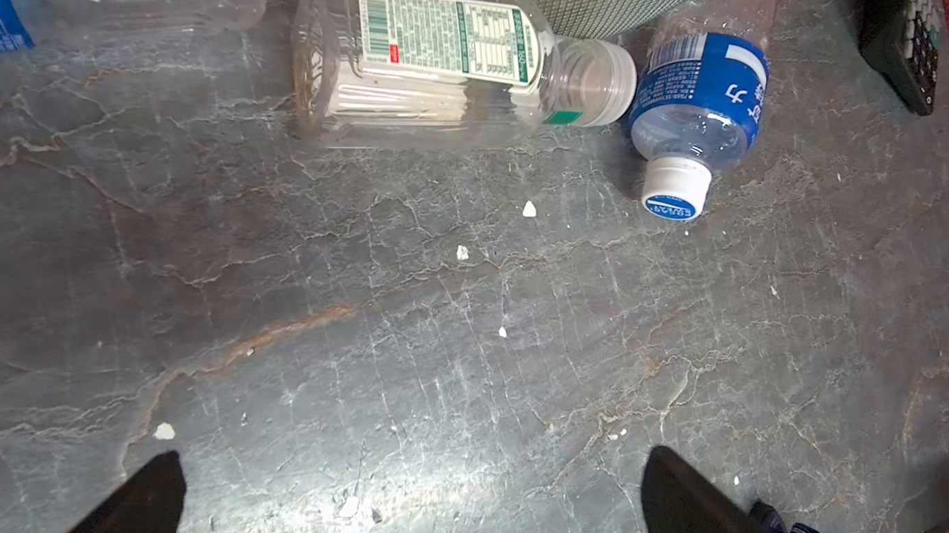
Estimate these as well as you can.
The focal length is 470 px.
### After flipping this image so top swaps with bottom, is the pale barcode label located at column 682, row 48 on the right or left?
right

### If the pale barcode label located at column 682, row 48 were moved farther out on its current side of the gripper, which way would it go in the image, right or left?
right

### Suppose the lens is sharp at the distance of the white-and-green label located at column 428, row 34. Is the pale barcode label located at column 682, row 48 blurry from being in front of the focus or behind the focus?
behind the focus

